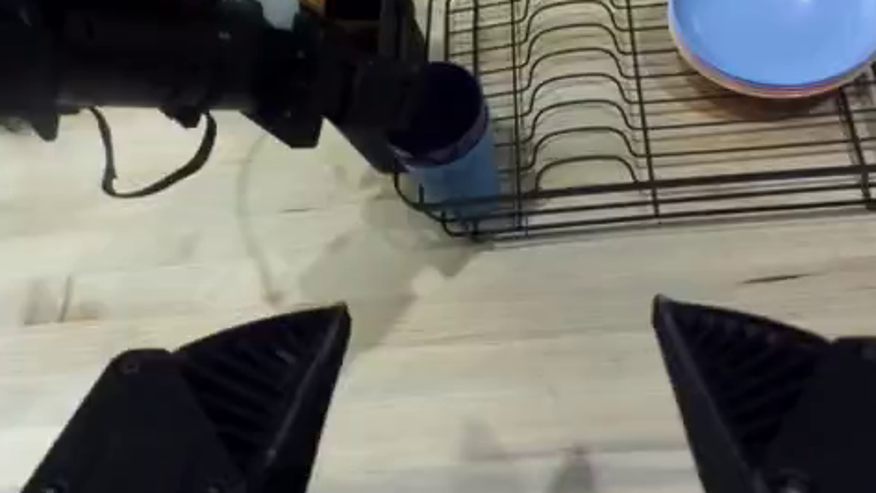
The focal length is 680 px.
<question>Hey, how wide's the blue cup at (443, 147)? In cm, please.</question>
<answer>6.7 cm.</answer>
<question>distance camera the rack
In cm, please.</question>
<answer>58.0 cm.</answer>
